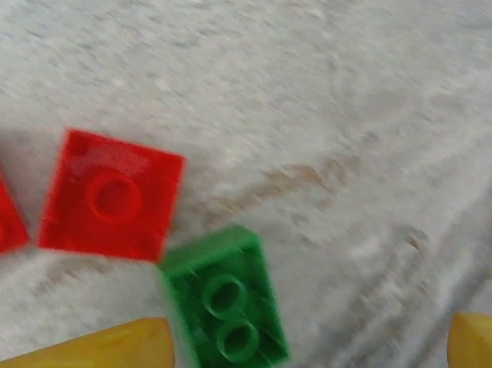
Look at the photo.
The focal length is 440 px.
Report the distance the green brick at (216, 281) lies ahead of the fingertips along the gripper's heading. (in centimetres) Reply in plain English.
Ignoring sideways offset, the green brick at (216, 281) is ahead of the fingertips along the approach axis by 4cm.
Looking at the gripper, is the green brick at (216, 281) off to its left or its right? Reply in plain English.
To center on the green brick at (216, 281), the arm must translate left.
